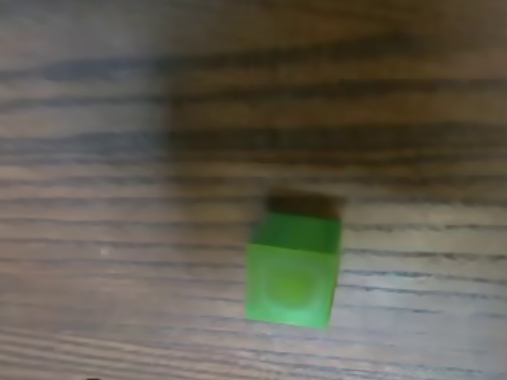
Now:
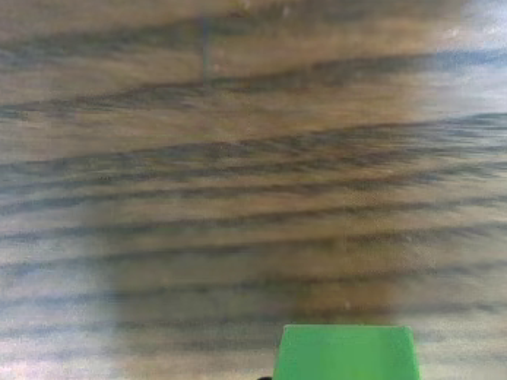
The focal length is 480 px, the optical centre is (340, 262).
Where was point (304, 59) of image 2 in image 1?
[335, 77]
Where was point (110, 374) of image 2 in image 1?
[185, 284]
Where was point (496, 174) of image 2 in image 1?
[460, 163]
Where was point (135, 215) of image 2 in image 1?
[216, 172]
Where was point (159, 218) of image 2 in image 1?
[232, 175]
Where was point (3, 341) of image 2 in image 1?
[118, 252]
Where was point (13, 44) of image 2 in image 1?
[155, 57]
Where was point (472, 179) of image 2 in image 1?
[443, 164]
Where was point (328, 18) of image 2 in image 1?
[351, 52]
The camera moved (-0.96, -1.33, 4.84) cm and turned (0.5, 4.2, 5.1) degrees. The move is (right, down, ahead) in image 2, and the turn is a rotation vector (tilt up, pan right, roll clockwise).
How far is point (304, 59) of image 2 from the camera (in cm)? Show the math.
In image 1: (335, 77)
Lens distortion: small
Corrected for the turn = (335, 77) rotated by (-0.5, -4.2, -5.1) degrees = (284, 84)
Disparity in y = 84 - 59 = 25 px
Pixels from centre = 84 - 262 = -178 px
Depth = (focal length * move down - pixels from centre * move ahead) / disparity = (480 * (-1.33) - (-178) * 4.84) / 25 = (-638.4 - (-861.52)) / 25 = 223.12 / 25 = 8.9 cm
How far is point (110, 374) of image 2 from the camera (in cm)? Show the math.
In image 1: (185, 284)
Lens distortion: small
Corrected for the turn = (185, 284) rotated by (-0.5, -4.2, -5.1) degrees = (148, 305)
Disparity in y = 305 - 374 = -69 px
Pixels from centre = 305 - 262 = 43 px
Depth = (focal length * move down - pixels from centre * move ahead) / disparity = (480 * (-1.33) - 43 * 4.84) / (-69) = (-638.4 - 208.12) / (-69) = -846.52 / (-69) = 12.3 cm
